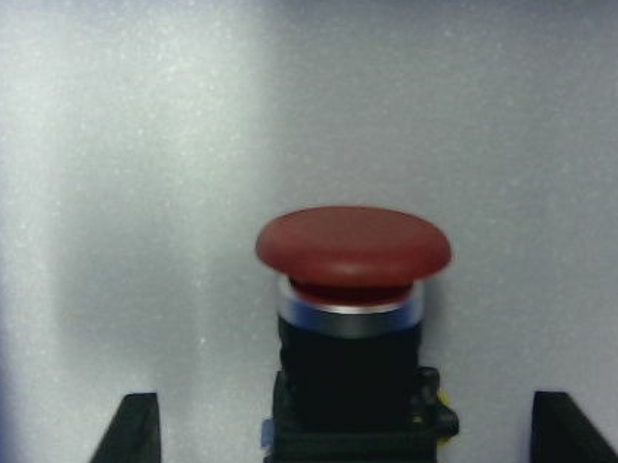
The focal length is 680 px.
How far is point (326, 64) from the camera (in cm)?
15.2
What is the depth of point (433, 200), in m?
0.156
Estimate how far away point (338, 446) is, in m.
0.130
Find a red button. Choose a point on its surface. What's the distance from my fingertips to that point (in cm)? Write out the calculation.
Where the fingertips would meet: pixel (353, 412), depth ≈ 16.0 cm
Red button: pixel (344, 247), depth ≈ 12.8 cm
Ahead = object depth - fingertip depth = 12.8 - 16.0 = -3.2 cm
Right of the fingertips ≈ -0.4 cm
Down from the fingertips ≈ -4.3 cm
Distance = √(ahead² + right² + down²) = √((-3.2)² + (-0.4)² + (-4.3)²) = 5.4 cm
